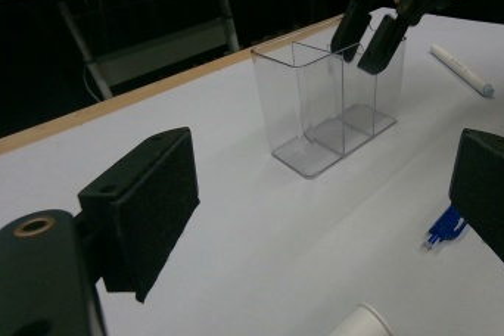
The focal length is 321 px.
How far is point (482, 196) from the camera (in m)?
0.09
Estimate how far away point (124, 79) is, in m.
1.65
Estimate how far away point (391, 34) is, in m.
0.22
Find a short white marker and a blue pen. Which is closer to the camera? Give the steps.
Short white marker: pixel (360, 321), depth ≈ 15.5 cm
Blue pen: pixel (446, 226), depth ≈ 21.4 cm
Compare the depths: 15.5 < 21.4
Answer: short white marker
